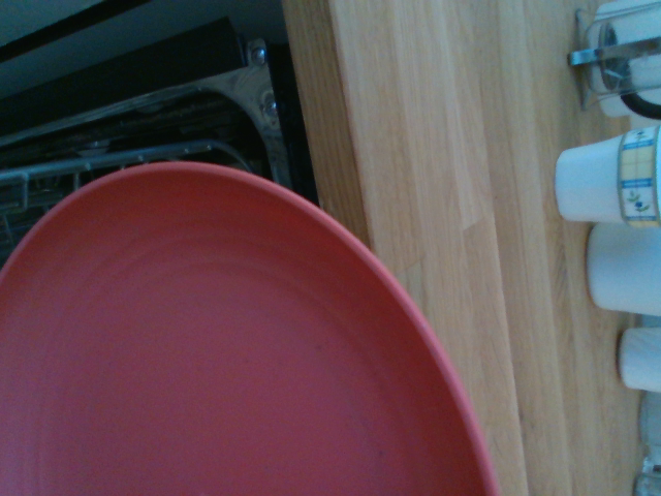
1. Is the spot at pixel <622, 127> less than 42 cm from the camera?
No.
2. Any wooden worktop in view?
Yes.
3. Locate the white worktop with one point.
White worktop not visible.
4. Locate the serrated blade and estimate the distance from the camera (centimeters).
Not in frame.
